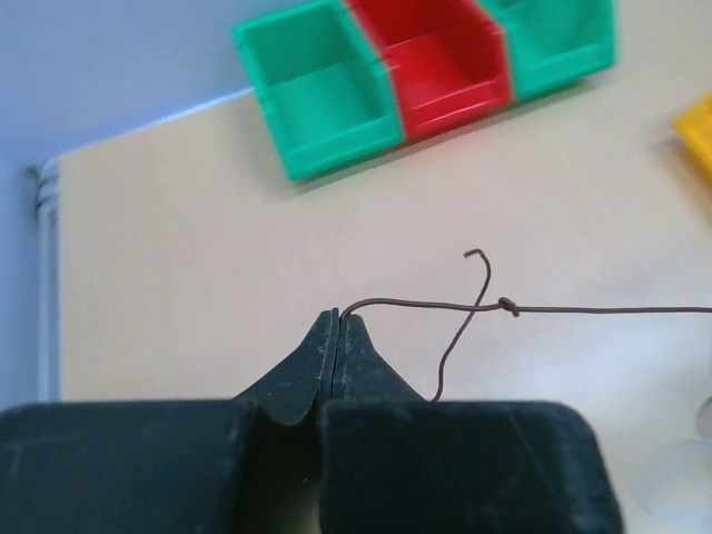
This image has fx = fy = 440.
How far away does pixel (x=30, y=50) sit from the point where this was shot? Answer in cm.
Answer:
approximately 41.8 centimeters
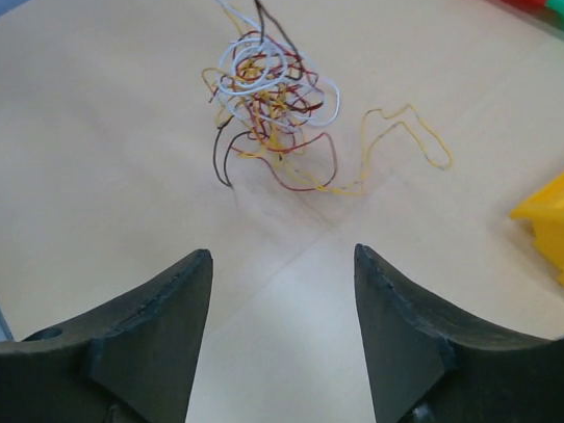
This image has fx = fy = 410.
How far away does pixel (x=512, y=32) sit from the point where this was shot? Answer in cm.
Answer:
approximately 39.6 centimeters
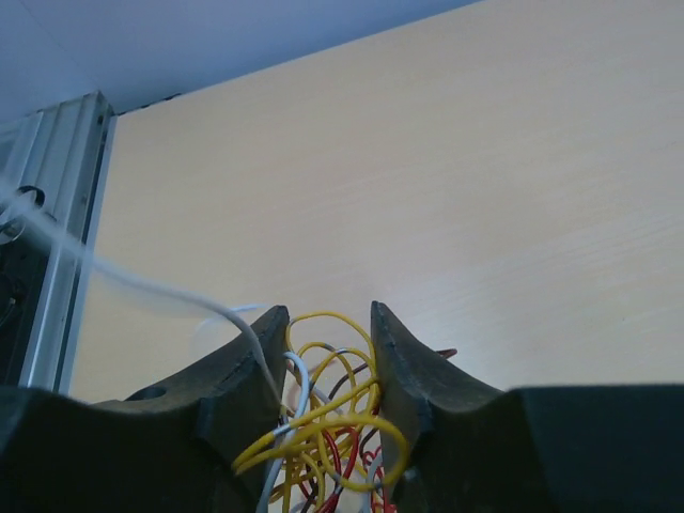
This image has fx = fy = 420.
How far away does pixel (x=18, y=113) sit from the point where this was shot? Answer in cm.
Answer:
approximately 50.6 centimeters
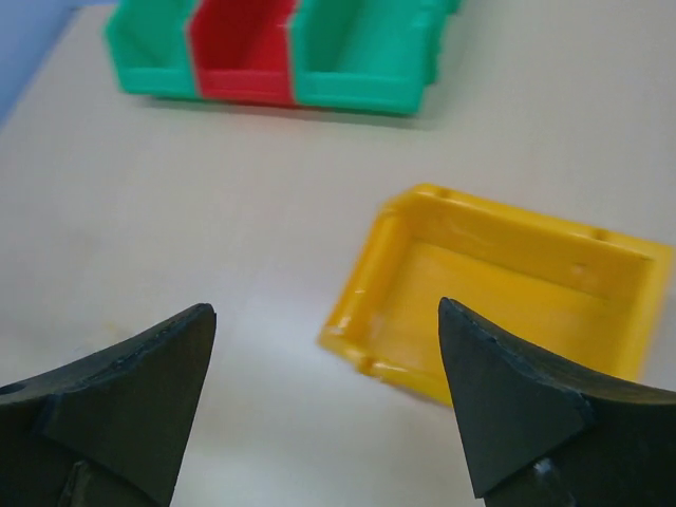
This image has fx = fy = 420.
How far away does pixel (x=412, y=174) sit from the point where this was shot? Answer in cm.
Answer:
approximately 35.4 centimeters
